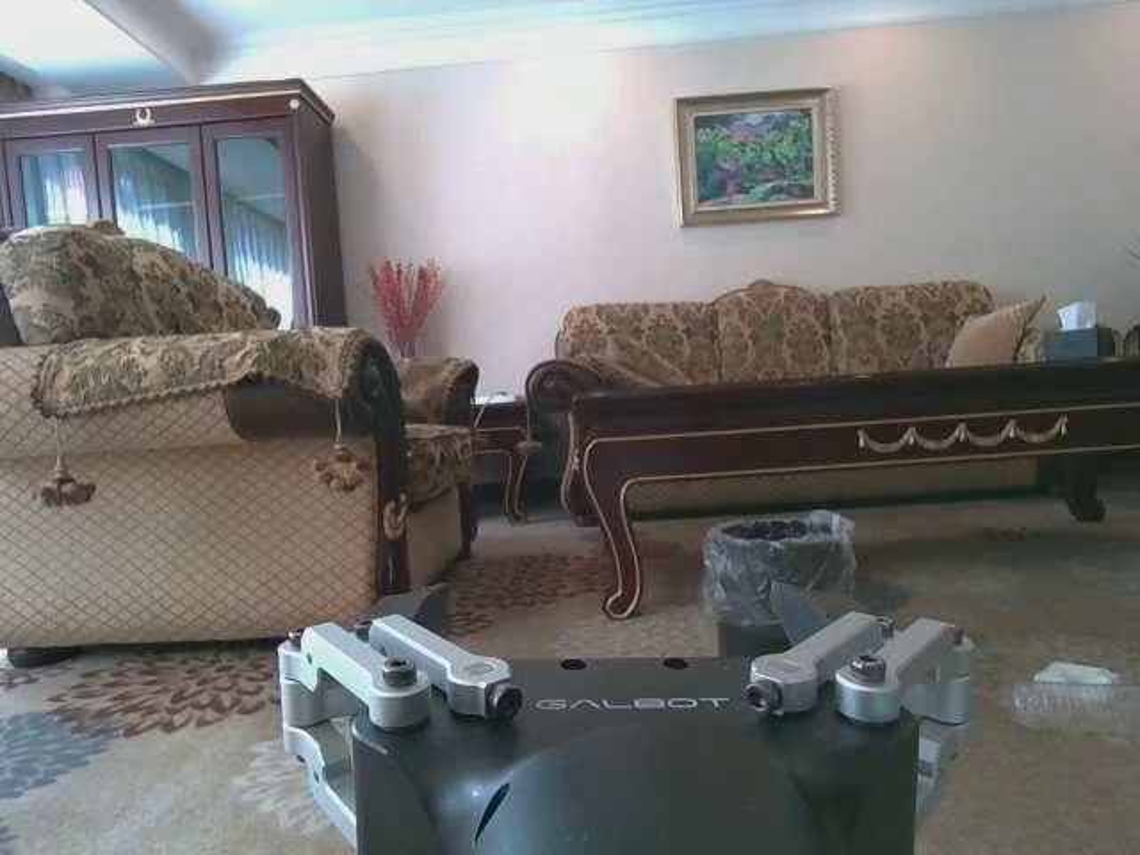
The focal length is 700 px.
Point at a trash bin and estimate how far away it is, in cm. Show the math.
Pixel: (802, 551)
Opposite edges: (704, 592), (853, 574)
Apparent size = sqrt((853 - 704)^2 + (592 - 574)^2) = 150 px
Real size ≈ 21.9 cm
Distance from the camera = focal length * real size / apparent size = 700 * 21.9 / 150 = 102.2 cm
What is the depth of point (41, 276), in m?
1.374
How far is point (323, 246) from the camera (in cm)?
336.6
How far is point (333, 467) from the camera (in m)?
1.229
